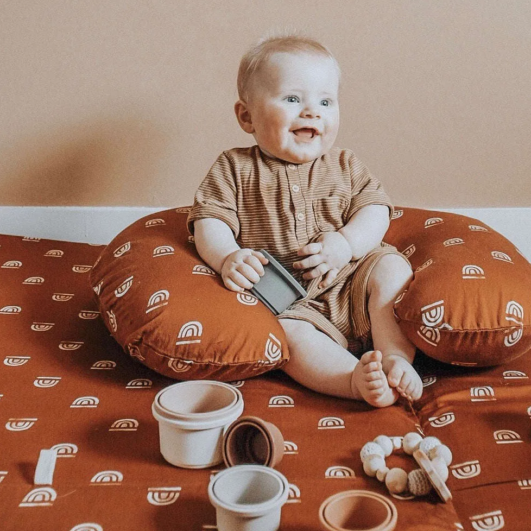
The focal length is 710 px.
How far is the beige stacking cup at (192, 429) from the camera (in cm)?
90.5
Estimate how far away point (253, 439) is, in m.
0.907
